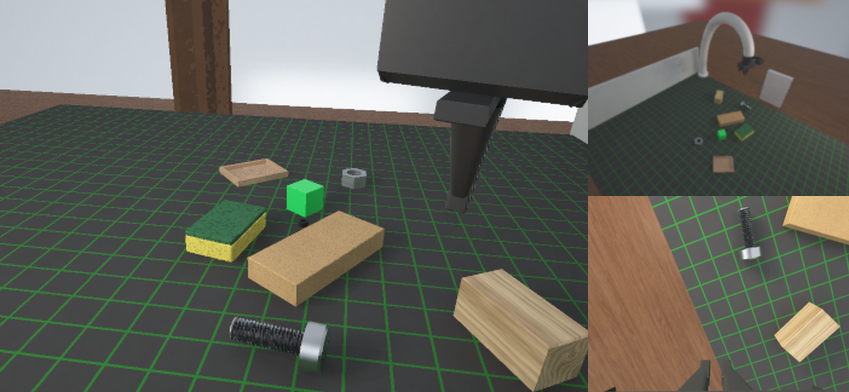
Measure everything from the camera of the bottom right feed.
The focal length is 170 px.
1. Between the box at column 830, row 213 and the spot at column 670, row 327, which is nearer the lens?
The box at column 830, row 213, I think.
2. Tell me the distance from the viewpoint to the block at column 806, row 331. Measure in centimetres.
I'd estimate 29.4 cm.
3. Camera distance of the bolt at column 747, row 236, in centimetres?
It's 27.8 cm away.
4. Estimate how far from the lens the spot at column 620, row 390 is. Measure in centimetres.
About 137.9 cm from the camera.
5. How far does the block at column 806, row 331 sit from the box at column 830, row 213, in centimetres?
About 19.6 cm, straight-line.
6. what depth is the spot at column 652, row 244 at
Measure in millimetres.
About 1113 mm from the camera.
